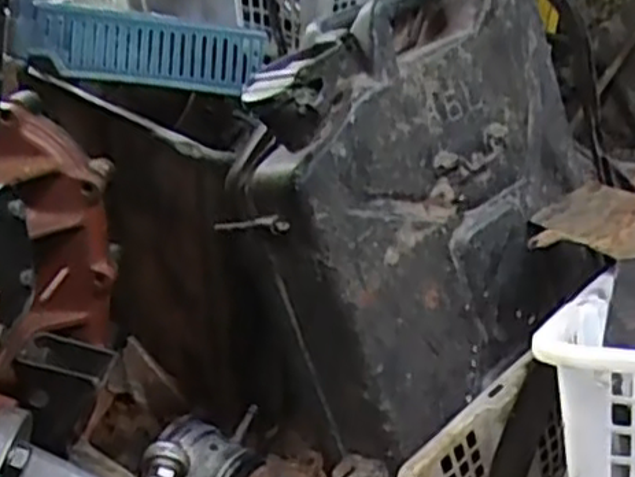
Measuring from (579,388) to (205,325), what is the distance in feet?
1.624

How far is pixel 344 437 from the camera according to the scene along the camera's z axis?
2.270 feet

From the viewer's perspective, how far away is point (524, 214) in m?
0.729

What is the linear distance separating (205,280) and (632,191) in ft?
1.346

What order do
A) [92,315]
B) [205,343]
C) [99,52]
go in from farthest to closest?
[205,343]
[99,52]
[92,315]

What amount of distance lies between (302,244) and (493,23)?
0.852 feet

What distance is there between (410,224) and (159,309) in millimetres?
371

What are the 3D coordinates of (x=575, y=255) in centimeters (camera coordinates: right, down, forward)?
(22.4, 1.5, 72.7)

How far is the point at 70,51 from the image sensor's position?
703 mm

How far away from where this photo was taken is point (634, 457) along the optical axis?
1.464 feet

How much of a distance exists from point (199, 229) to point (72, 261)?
0.205 m

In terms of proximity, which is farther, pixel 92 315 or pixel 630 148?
pixel 630 148

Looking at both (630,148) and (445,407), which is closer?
(445,407)

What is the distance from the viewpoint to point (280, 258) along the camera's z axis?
0.643 meters

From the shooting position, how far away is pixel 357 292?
2.058 feet

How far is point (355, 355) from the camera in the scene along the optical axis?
0.641 metres

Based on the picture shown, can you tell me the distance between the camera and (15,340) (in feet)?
1.968

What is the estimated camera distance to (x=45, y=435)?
58.5cm

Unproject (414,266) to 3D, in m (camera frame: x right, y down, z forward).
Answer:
(0.076, 0.022, 0.649)

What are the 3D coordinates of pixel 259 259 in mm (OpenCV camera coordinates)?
(-46, 17, 664)

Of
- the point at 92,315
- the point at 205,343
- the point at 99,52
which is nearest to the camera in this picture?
the point at 92,315

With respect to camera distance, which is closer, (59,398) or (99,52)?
(59,398)

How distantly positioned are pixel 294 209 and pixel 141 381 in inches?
16.79
